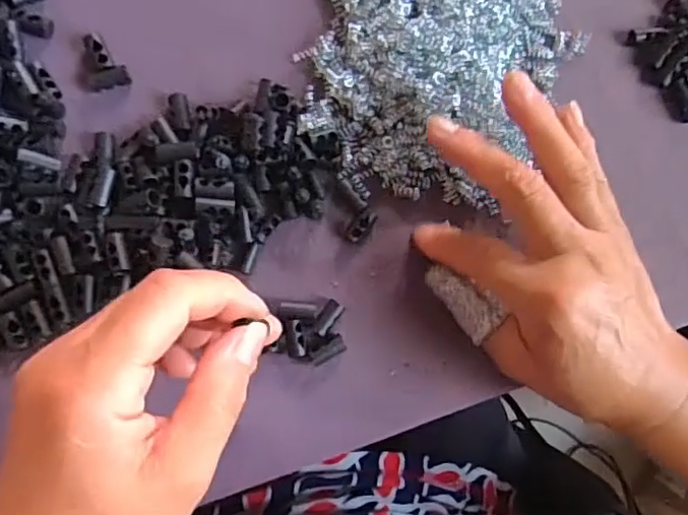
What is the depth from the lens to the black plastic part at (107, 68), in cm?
29.6
